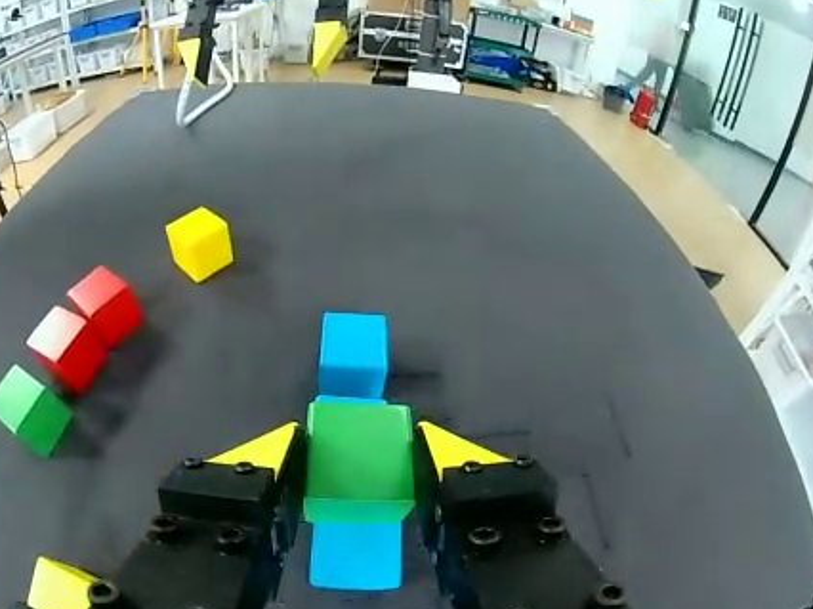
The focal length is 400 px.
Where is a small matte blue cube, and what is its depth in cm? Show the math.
Location: (354, 357)
Edges: (321, 356), (386, 356)
Span in the image = 386 − 321 = 65 px
True span ≈ 2.8 cm
Distance from the camera = focal length × true span / span in the image = 400 × 2.8 / 65 = 17.2 cm
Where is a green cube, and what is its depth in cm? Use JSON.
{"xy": [357, 478], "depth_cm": 9.8}
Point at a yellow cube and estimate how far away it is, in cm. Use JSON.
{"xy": [201, 247], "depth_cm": 22.8}
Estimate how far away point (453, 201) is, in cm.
32.9
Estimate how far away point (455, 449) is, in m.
0.09
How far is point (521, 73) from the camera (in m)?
3.54
